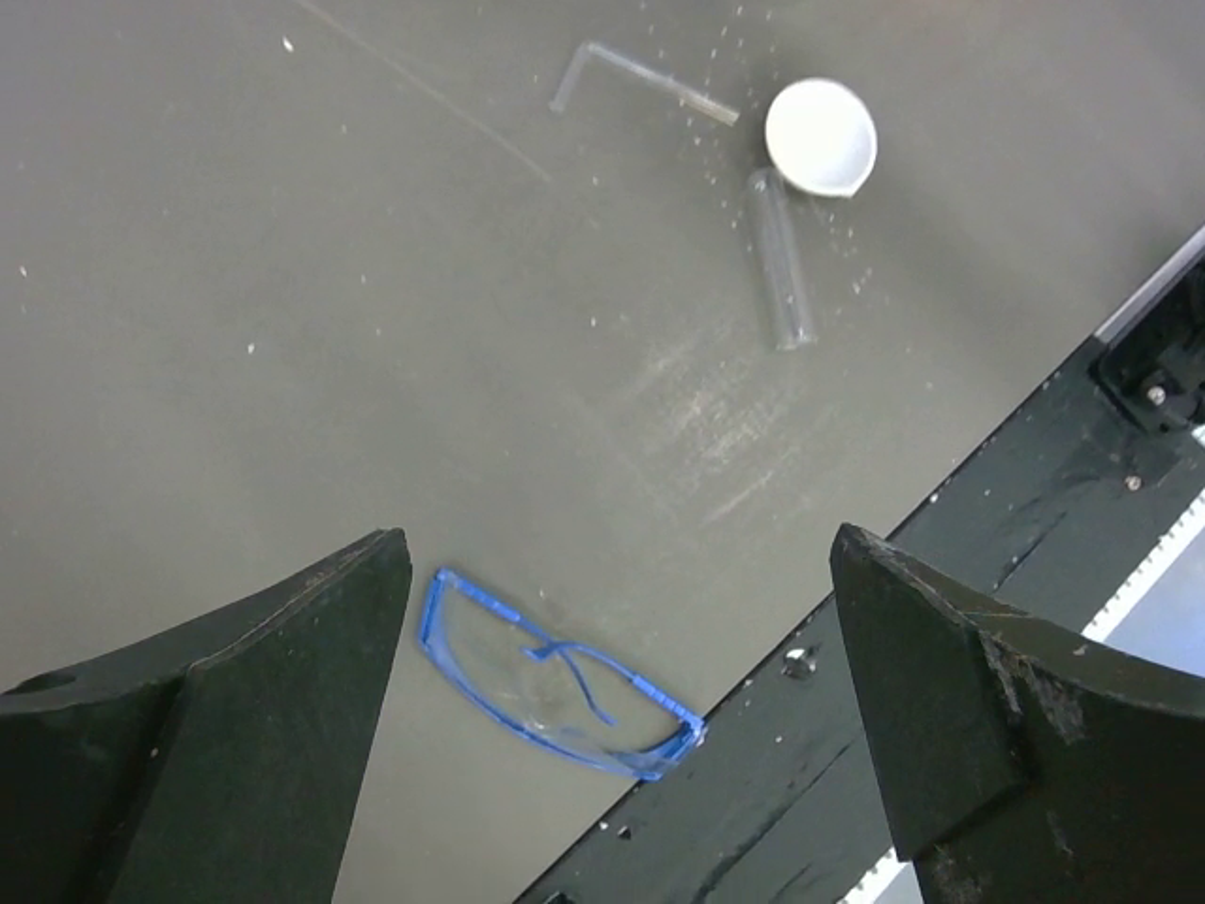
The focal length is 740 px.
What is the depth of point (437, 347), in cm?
37.1
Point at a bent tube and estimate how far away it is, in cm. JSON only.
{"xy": [650, 76], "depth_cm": 40.9}
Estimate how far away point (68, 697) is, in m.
0.066
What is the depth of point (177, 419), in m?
0.345
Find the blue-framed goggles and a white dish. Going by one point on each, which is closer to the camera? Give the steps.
Blue-framed goggles: at (556, 678), depth ~ 36.2 cm
White dish: at (821, 136), depth ~ 40.5 cm
Comparison: 36.2 < 40.5
Answer: blue-framed goggles
